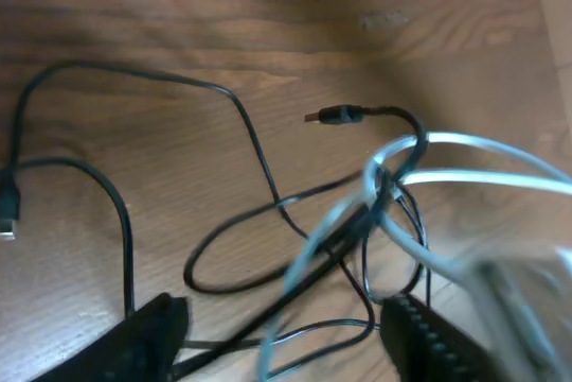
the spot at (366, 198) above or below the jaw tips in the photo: above
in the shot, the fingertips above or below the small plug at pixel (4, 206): below
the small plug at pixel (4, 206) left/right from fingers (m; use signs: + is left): +0.138
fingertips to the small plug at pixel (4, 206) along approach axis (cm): 7.6
